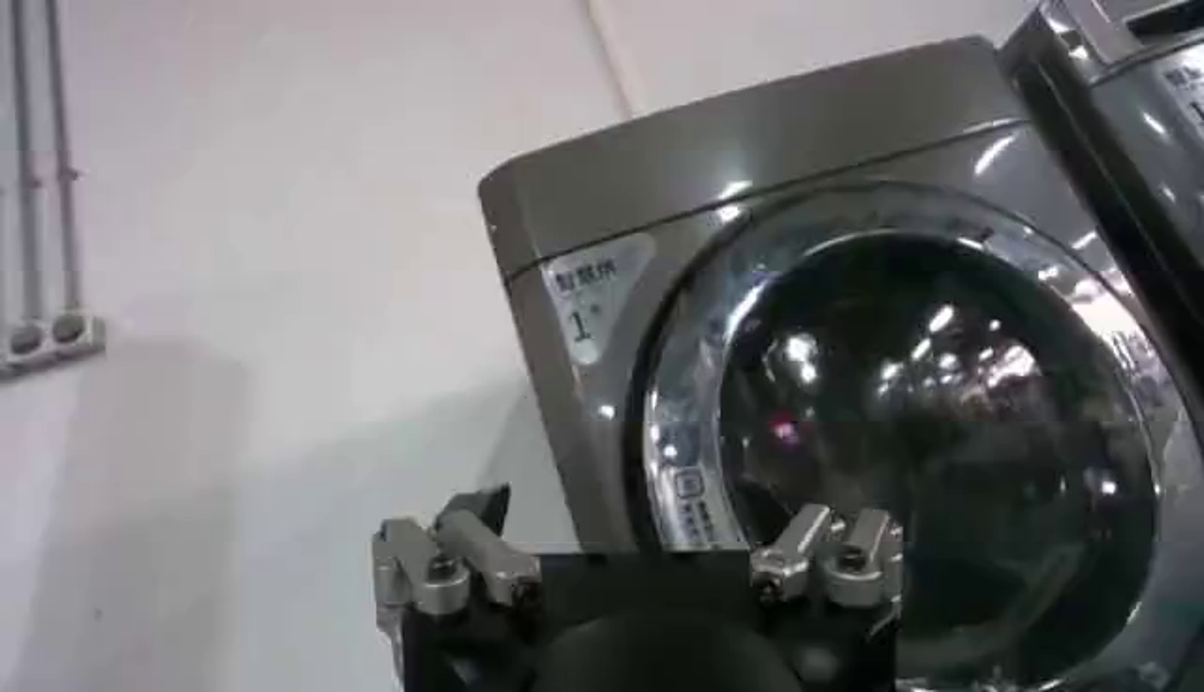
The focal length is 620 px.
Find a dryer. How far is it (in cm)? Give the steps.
Pixel: (834, 320)
Opposite edges: (569, 500), (1161, 326)
Size in pixels = √((1161 - 569)² + (500 - 326)²) = 617 px
Actual size ≈ 66.2 cm
Depth = focal length × actual size / size in pixels = 620 × 66.2 / 617 = 66.5 cm
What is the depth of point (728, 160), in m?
0.706
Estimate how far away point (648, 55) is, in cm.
171.2
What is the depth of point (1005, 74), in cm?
77.2
